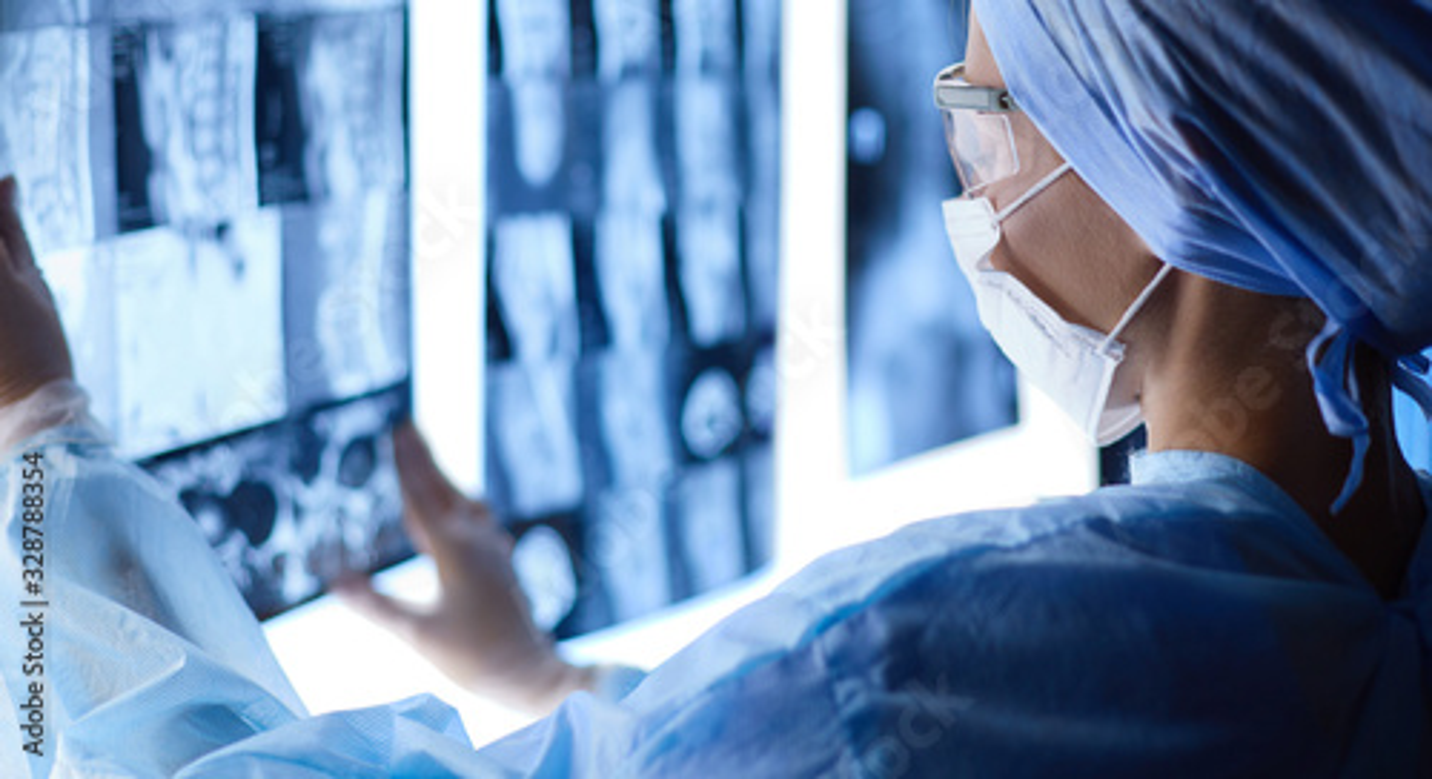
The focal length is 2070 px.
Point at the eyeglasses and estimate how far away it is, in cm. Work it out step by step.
Pixel: (978, 130)
Endpoints: (955, 67), (995, 181)
Apparent size = √((995 − 955)² + (181 − 67)²) = 121 px
Physical size ≈ 5.5 cm
Depth = focal length × physical size / apparent size = 2070 × 5.5 / 121 = 94.1 cm
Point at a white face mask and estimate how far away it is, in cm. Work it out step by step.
Pixel: (1043, 327)
Endpoints: (952, 201), (1126, 433)
Apparent size = √((1126 − 952)² + (433 − 201)²) = 290 px
Physical size ≈ 13.5 cm
Depth = focal length × physical size / apparent size = 2070 × 13.5 / 290 = 96.4 cm
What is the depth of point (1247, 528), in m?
0.83
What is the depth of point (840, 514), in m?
1.41
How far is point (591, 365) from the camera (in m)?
1.18
